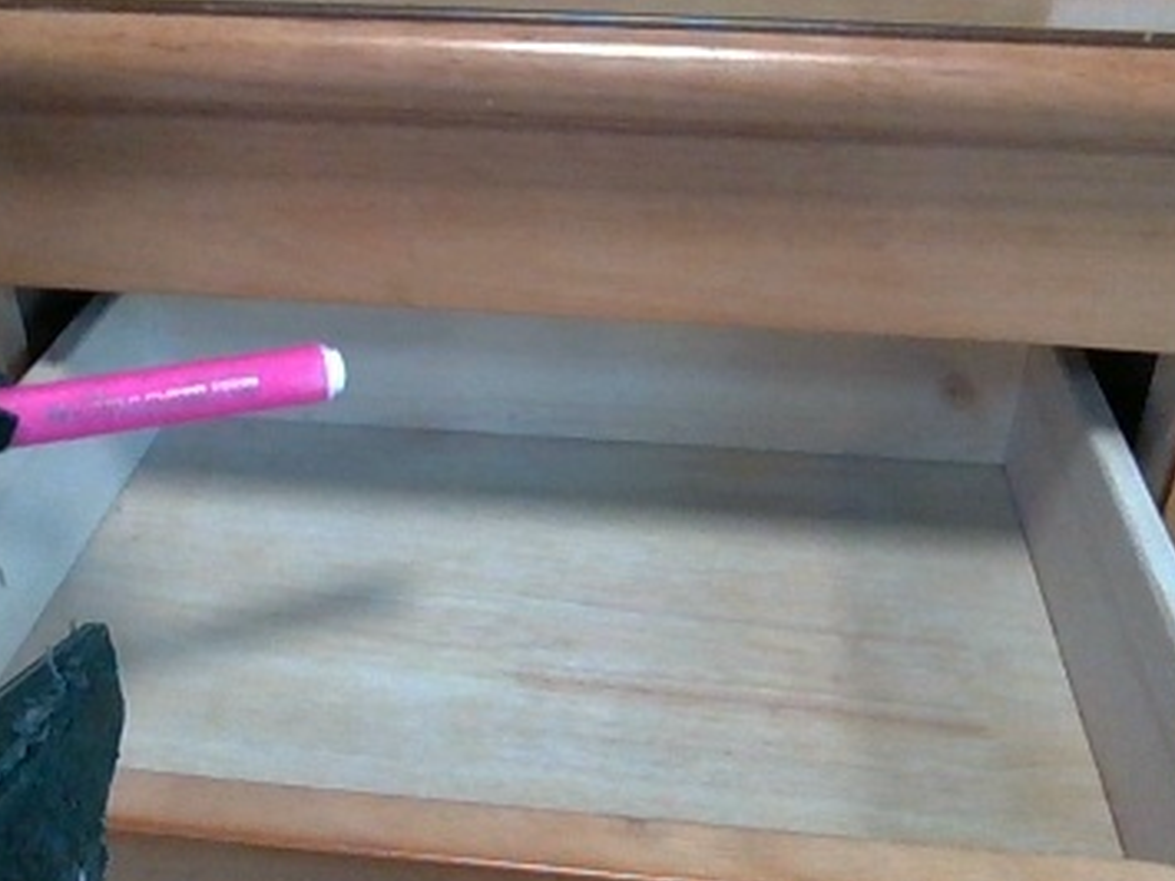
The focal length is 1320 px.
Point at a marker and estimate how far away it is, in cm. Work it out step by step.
Location: (167, 385)
Edges: (14, 418), (344, 369)
Apparent size = sqrt((344 - 14)^2 + (418 - 369)^2) = 334 px
Actual size ≈ 7.6 cm
Distance = focal length * actual size / apparent size = 1320 * 7.6 / 334 = 30.0 cm
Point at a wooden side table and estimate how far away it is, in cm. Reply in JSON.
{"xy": [627, 51], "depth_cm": 32.8}
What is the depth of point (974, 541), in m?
0.463
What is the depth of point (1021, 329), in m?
0.367
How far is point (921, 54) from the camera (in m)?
0.323
